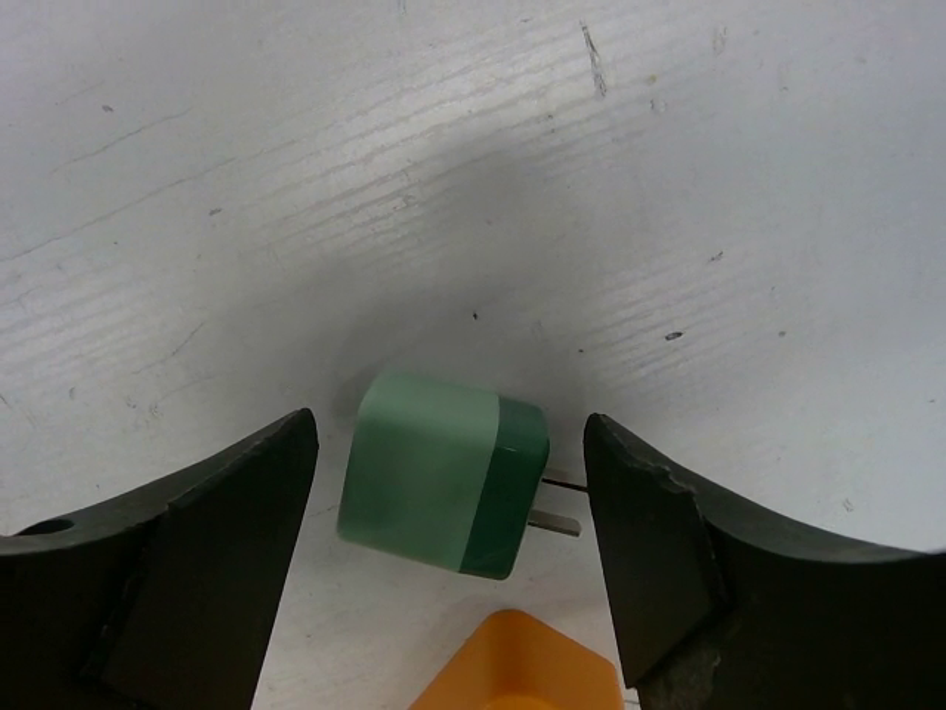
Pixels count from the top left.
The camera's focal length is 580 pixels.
Query: Is the small green block seen at (448, 459) small enough across to fit a 80 millimetres opening? Reply YES or NO.
Result: YES.
Query: How far is the small green block seen at (448, 459) from me, looking through this camera (mm)? Tell me briefly.
Result: Roughly 132 millimetres from the viewpoint.
